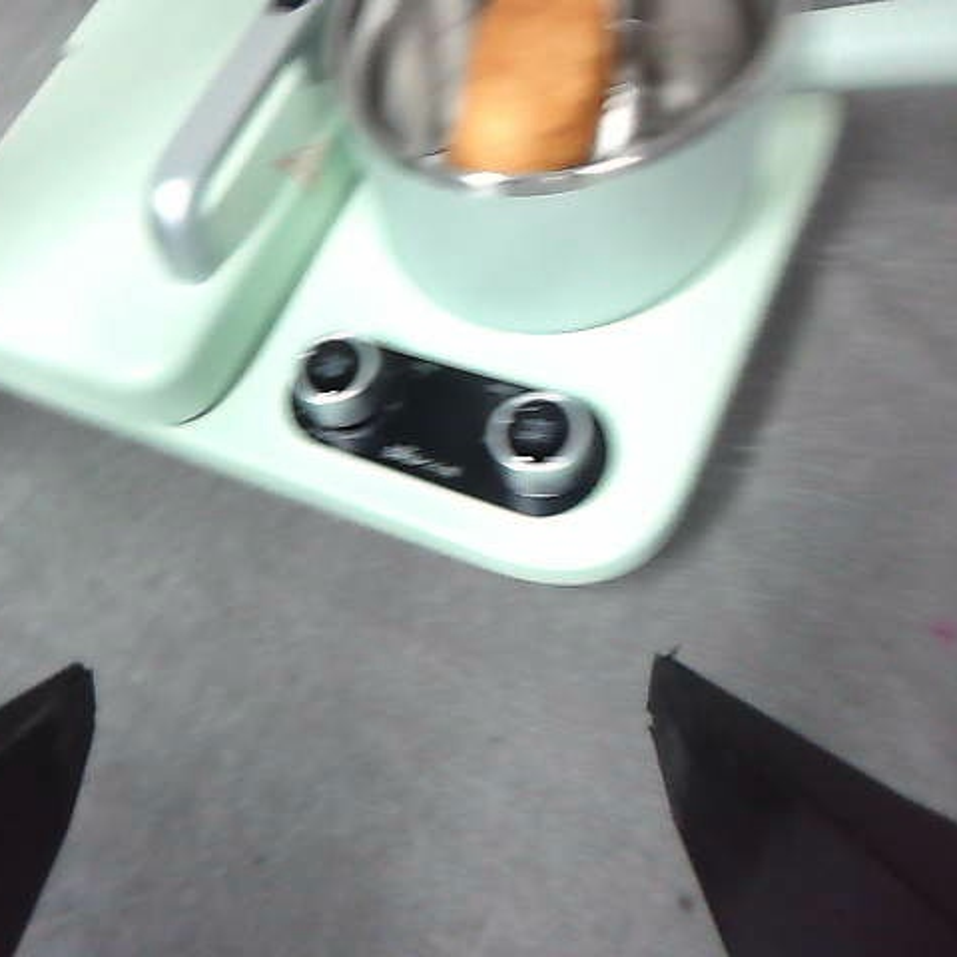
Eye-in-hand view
Out of the steamer near (563,220) and the potato near (531,80), the TCP is closer to the steamer.
